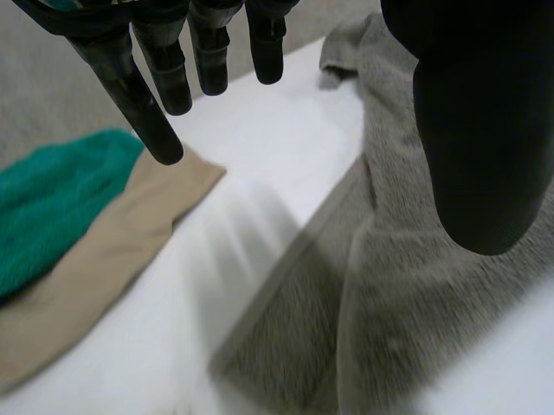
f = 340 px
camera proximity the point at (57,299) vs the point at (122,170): point at (57,299)
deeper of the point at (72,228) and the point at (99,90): point at (99,90)
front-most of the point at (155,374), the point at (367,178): point at (155,374)
